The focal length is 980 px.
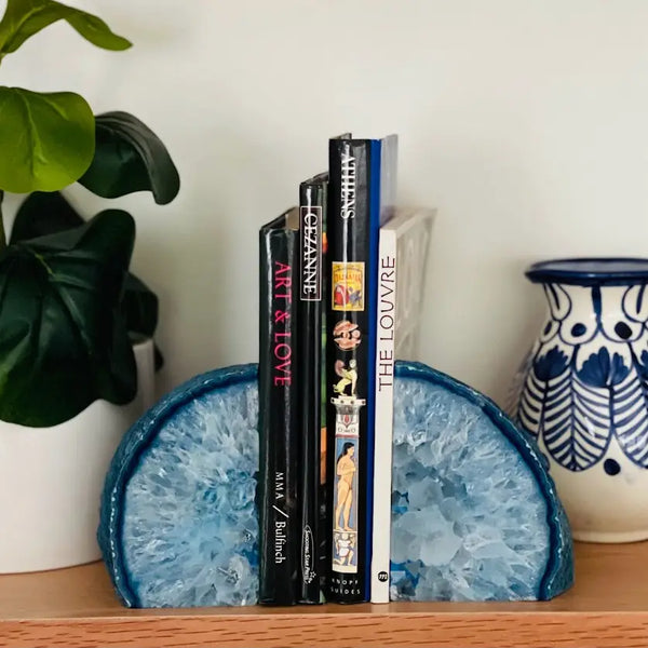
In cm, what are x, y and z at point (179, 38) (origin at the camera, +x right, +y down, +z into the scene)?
(-12, -23, 80)

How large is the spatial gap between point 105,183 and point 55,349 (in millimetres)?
111

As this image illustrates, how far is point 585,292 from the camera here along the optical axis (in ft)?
2.29

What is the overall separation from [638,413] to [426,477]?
0.17 metres

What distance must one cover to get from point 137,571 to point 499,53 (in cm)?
49

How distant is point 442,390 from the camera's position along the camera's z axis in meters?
0.60

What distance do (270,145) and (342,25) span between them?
11cm

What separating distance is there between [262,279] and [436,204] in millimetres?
270

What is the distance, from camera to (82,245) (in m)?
0.66

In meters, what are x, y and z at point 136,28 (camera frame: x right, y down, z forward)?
(-0.15, -0.24, 0.80)

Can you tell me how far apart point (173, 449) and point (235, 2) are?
39cm

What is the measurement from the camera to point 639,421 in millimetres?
680

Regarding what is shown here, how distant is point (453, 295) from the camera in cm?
81

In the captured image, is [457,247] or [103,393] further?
[457,247]

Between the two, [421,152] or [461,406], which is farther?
[421,152]

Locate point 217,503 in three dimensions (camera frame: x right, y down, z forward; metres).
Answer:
(-0.07, 0.11, 0.60)

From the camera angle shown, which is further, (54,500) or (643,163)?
(643,163)

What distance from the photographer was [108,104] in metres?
0.80

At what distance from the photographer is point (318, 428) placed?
0.59 meters

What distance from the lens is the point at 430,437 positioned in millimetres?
606

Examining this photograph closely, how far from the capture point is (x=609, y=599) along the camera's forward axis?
60 centimetres
